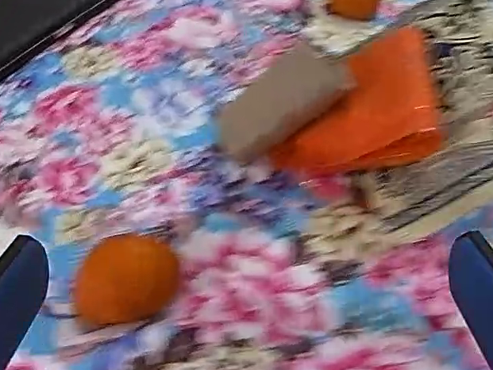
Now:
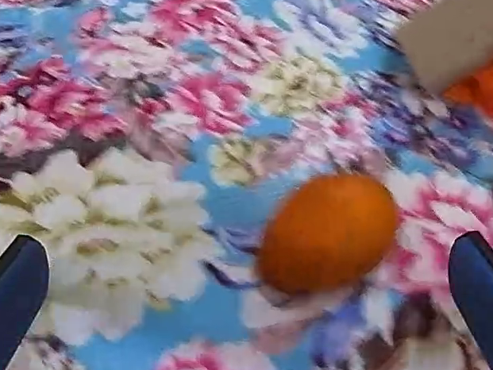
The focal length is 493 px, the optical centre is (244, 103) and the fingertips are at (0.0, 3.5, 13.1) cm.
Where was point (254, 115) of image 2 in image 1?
[96, 190]
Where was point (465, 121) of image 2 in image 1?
[284, 182]
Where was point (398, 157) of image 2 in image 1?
[206, 218]
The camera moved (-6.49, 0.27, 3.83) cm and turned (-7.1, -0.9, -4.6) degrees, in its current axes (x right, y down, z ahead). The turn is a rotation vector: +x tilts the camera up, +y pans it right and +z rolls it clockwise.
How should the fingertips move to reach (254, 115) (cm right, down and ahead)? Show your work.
Same point in image 1: (96, 190)
Lens distortion: small
Without the rotation = (96, 190) rotated by (7.1, 0.9, 4.6) degrees = (102, 116)
Parallax in x = 102 - 254 = -152 px
Pixels from centre = 102 - 244 = -142 px
Depth = (focal length · move right - pixels from centre · move ahead) / parallax = (493 · (-6.49) - (-142) · 3.83) / (-152) = (-3199.57 - (-543.86)) / (-152) = -2655.71 / (-152) = 17.5 cm
Right of the camera = (x - centre x) · depth / focal length = (254 - 244) · 17.5 / 493 = 0.4 cm
Down from the camera = (y - centre y) · depth / focal length = (115 - 103) · 17.5 / 493 = 0.4 cm
From the fingertips = (right, down, depth) - fingertips = (0.4, 0.4, 17.5) - (0.0, 3.5, 13.1) = (0.4, -3.1, 4.4) cm
Between the fingers? no
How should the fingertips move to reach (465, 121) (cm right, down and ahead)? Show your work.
Same point in image 1: (284, 182)
Lens distortion: too large to triangulate
Depth ≈ 17.0 cm
Right of the camera ≈ 8.2 cm
Down from the camera ≈ 0.7 cm
From the fingertips = (right, down, depth) - fingertips = (8.2, 0.7, 17.0) - (0.0, 3.5, 13.1) = (8.2, -2.8, 3.9) cm
Between the fingers? no
